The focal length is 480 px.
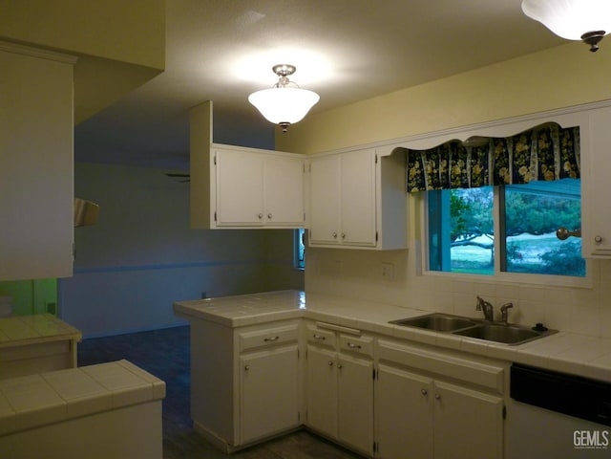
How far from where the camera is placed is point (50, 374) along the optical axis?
1980mm

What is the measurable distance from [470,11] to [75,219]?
6.30 ft

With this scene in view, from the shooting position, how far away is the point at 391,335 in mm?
2799

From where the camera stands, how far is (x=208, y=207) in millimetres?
3434

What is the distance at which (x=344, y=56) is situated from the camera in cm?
264

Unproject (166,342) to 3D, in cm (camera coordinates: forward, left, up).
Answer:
(629, 181, -148)

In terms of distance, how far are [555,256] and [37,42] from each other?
108 inches

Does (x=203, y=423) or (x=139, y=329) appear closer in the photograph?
(x=203, y=423)

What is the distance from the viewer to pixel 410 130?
3246 millimetres

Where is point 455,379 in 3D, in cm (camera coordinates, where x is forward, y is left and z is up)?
(249, -78, -77)

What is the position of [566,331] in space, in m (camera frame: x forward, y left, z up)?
(2.61, -1.42, -0.55)

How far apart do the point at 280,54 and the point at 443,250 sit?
68.8 inches

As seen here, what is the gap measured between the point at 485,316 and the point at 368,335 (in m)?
0.72

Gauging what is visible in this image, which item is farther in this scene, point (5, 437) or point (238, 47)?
point (238, 47)

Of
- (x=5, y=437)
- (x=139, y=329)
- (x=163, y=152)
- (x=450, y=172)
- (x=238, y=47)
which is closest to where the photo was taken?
(x=5, y=437)

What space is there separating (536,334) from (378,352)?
878mm

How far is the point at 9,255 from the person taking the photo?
175 cm

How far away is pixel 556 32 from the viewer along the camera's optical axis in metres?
1.70

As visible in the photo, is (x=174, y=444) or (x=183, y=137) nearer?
(x=174, y=444)

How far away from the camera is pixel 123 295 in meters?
6.91

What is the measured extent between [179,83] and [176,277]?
15.7 feet

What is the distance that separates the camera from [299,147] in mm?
4141

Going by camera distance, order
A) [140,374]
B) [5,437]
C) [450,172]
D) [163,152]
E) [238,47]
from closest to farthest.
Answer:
[5,437] → [140,374] → [238,47] → [450,172] → [163,152]
